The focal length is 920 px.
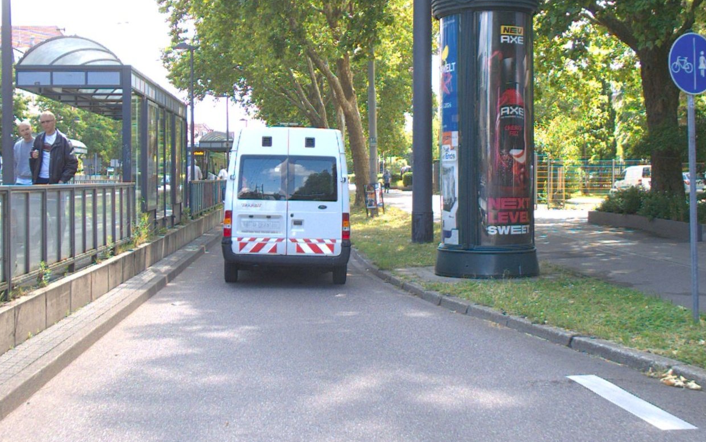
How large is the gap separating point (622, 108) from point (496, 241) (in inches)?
2151

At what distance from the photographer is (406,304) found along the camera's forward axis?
12.0m

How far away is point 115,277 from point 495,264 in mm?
5818

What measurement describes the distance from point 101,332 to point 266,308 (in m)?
2.89

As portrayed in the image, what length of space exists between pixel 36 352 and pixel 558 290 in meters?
7.13

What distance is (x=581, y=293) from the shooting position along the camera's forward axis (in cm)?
1151

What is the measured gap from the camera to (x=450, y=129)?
1468 centimetres

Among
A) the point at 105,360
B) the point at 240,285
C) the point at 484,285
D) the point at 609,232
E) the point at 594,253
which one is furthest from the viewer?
the point at 609,232

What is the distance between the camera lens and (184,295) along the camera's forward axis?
1255cm

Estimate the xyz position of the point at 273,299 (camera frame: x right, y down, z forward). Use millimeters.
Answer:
(-1098, 1027, 12645)

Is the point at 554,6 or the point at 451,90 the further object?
the point at 554,6

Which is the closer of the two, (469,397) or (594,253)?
(469,397)

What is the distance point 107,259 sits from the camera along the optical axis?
12090mm

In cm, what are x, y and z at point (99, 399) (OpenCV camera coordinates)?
(-181, 121, 652)

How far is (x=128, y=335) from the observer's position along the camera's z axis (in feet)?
29.9

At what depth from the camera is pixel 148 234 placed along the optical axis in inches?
600

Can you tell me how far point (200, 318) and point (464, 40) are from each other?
6419 mm

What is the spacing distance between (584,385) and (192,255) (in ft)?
38.8

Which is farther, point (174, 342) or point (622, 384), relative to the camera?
point (174, 342)

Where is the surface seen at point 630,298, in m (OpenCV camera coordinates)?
(3.37, 0.90, 11.43)

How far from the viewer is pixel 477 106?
14265 millimetres

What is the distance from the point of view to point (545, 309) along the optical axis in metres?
10.1

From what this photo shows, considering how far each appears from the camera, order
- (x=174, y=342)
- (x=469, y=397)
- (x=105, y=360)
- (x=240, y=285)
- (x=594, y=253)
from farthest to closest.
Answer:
(x=594, y=253) → (x=240, y=285) → (x=174, y=342) → (x=105, y=360) → (x=469, y=397)
